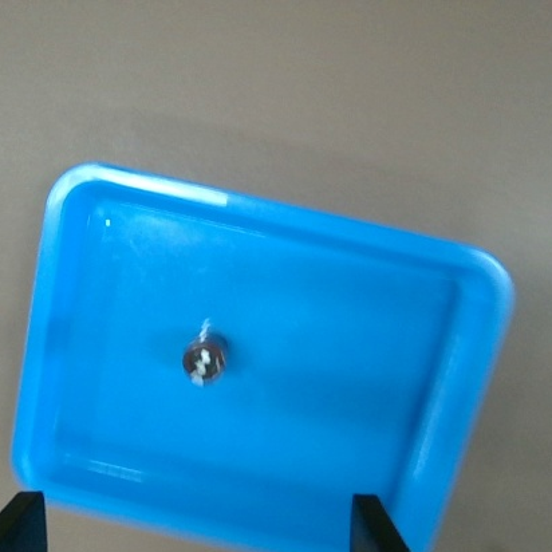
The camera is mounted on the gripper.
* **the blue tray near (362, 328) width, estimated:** 33.5cm
